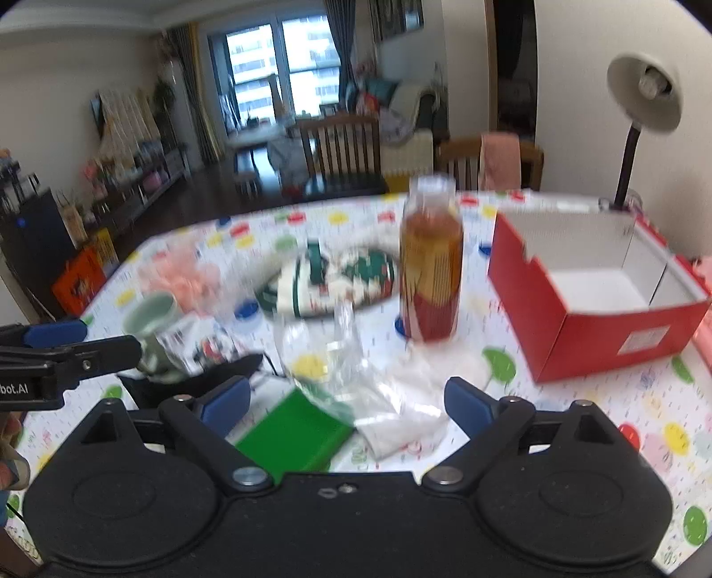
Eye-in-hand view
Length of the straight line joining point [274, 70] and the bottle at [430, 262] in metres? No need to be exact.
4.7 m

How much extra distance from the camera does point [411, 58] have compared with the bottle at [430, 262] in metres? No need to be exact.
1.8 m

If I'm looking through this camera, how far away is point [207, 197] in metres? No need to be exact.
3.0 m

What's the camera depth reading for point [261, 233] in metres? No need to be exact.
0.6 m

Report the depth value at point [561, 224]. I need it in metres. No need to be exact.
0.4 m

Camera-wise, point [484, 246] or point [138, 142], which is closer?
point [484, 246]

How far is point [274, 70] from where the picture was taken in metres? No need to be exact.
3.6 m

